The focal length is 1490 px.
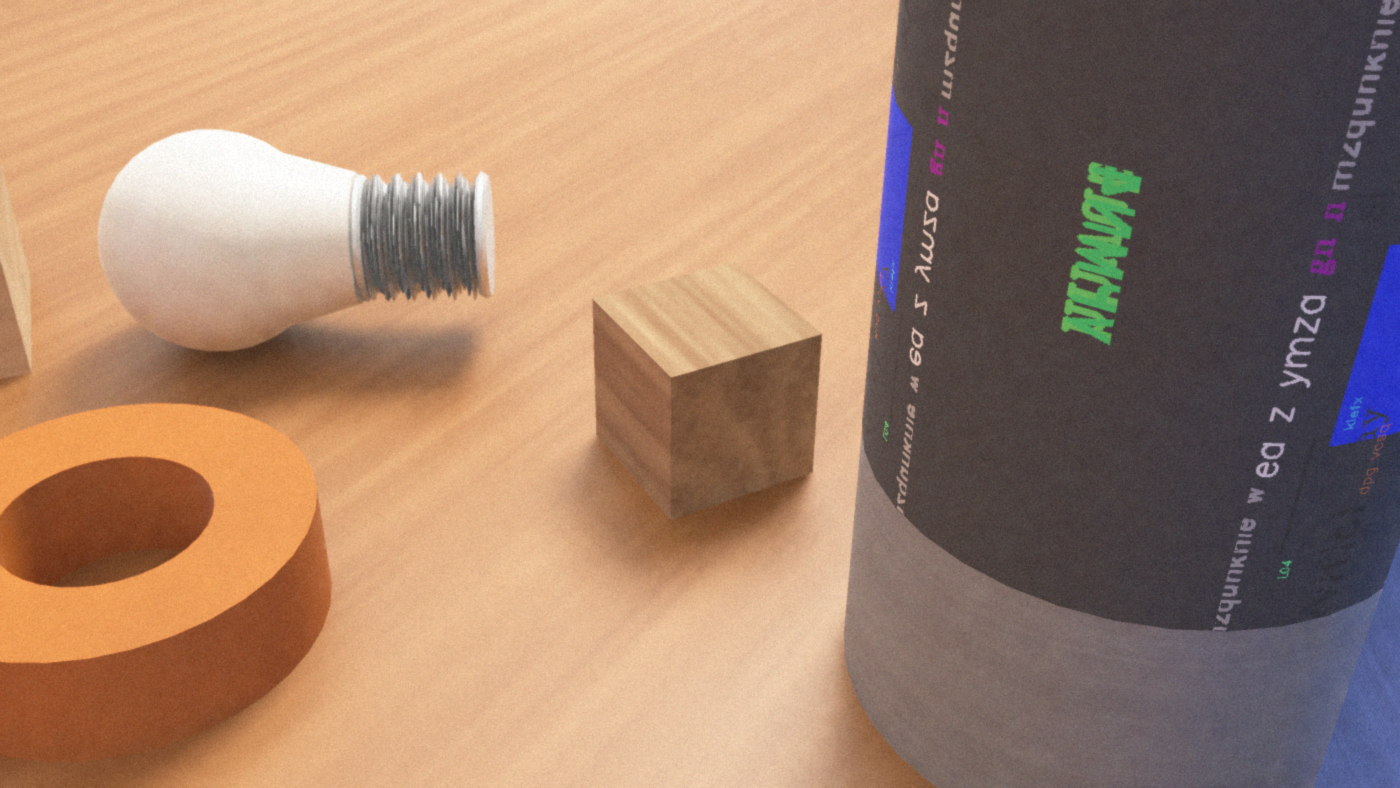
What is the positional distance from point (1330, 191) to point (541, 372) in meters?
0.178

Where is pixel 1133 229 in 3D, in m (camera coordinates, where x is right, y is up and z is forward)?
(0.044, 0.017, 0.152)

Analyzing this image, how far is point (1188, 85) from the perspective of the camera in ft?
0.469

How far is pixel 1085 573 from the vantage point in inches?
6.95

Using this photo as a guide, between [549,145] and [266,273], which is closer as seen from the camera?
[266,273]

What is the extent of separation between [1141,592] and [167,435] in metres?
0.156

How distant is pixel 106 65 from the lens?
0.432 meters

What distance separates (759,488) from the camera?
265 mm

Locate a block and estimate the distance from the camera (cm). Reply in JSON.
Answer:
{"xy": [705, 387], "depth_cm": 24.7}

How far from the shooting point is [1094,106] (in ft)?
0.487

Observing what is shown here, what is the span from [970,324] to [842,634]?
0.078 metres

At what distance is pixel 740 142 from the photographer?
0.392 meters

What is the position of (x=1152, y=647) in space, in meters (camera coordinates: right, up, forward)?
(0.054, -0.030, 0.179)

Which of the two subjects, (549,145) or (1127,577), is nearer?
(1127,577)

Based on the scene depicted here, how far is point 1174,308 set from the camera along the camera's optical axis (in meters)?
0.155

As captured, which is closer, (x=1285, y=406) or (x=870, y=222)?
(x=1285, y=406)

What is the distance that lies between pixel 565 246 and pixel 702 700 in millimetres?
147

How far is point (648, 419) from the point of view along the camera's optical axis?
0.836ft
